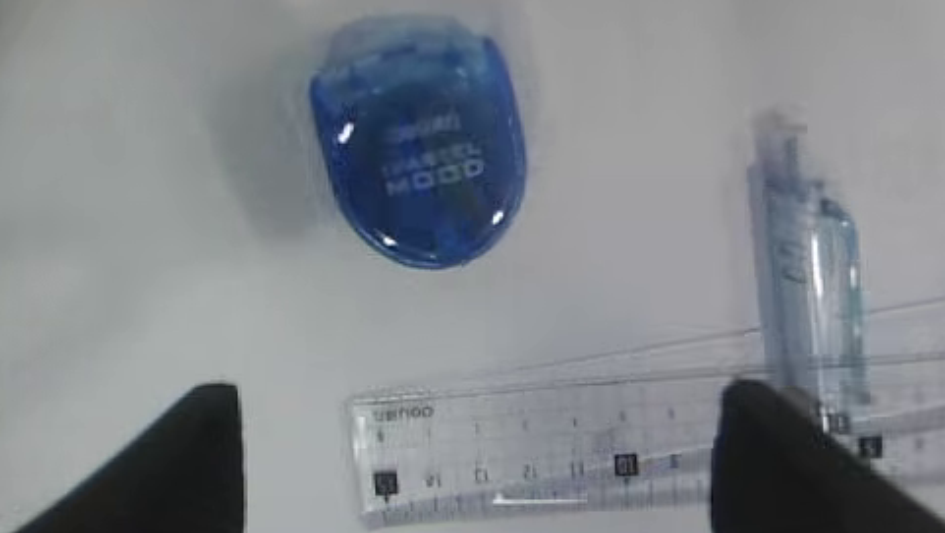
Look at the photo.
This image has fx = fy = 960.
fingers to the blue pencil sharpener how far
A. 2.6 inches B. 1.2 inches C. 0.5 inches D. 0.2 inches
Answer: A
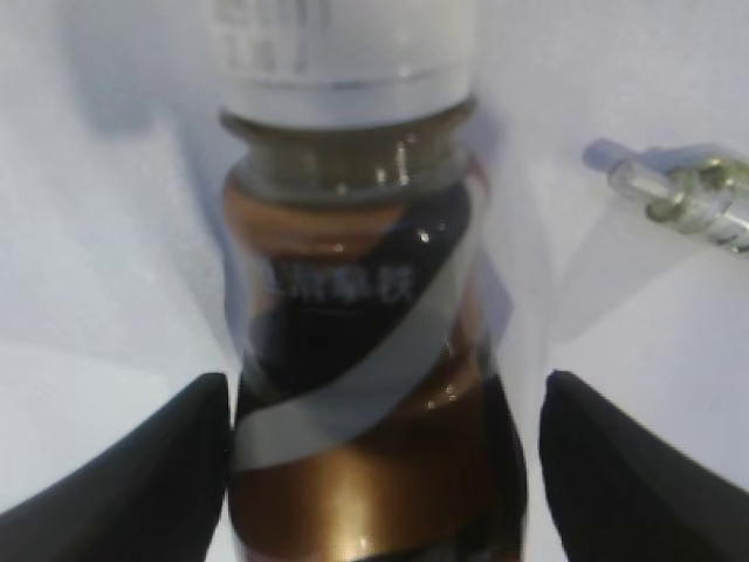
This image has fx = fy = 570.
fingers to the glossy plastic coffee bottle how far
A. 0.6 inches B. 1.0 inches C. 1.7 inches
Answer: C
